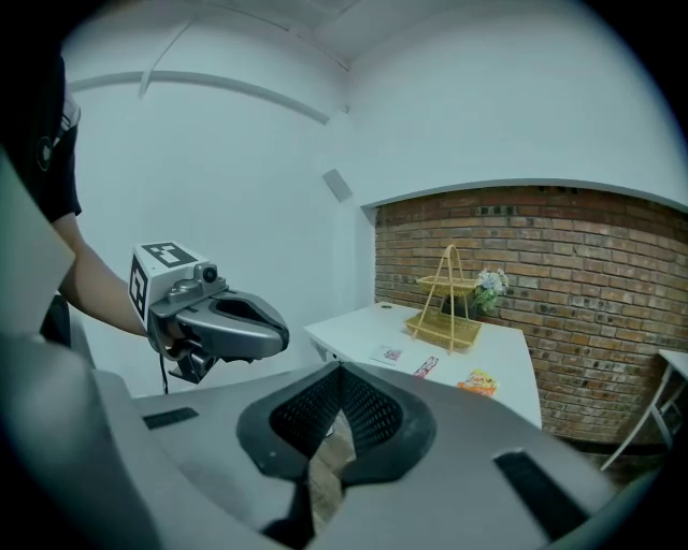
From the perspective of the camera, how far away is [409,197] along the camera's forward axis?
2.893 feet

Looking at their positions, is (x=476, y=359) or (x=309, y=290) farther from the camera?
(x=309, y=290)

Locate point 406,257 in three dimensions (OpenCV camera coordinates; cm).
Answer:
(41.4, -15.2, 103.4)

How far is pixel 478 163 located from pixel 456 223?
339 millimetres

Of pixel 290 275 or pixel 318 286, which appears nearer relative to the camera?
pixel 290 275

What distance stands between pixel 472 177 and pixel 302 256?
3.285ft

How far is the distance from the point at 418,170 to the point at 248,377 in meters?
1.518

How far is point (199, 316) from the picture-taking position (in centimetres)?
11.5

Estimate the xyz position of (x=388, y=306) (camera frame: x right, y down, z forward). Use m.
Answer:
(0.267, 0.160, 0.955)

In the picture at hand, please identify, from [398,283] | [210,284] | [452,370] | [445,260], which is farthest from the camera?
[398,283]

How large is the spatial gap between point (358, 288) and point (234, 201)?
933 mm

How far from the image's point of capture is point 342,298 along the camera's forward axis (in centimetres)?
114.1

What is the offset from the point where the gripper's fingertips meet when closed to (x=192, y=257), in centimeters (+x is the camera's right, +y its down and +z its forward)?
(-18.0, -8.1, 5.1)

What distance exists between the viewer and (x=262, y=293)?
2.746ft

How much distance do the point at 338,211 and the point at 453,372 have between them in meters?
1.095

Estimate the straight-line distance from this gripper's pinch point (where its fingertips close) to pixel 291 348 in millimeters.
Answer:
979

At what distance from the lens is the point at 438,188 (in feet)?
2.362

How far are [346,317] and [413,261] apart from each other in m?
0.569

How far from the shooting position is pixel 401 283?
42.49 inches

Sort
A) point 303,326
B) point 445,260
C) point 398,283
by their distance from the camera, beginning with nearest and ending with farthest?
point 445,260 → point 303,326 → point 398,283

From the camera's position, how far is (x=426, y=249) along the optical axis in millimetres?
932

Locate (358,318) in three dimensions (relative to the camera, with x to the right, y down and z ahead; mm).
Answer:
(69, 188, 785)

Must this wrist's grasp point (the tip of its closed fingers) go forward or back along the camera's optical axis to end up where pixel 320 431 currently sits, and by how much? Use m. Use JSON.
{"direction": "back", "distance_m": 0.029}

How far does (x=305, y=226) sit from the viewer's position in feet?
3.150

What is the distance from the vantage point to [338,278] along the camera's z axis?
44.90 inches

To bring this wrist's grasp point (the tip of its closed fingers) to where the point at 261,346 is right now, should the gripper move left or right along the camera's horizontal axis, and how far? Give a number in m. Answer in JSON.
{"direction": "left", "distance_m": 0.062}

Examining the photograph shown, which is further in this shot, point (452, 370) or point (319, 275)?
point (319, 275)
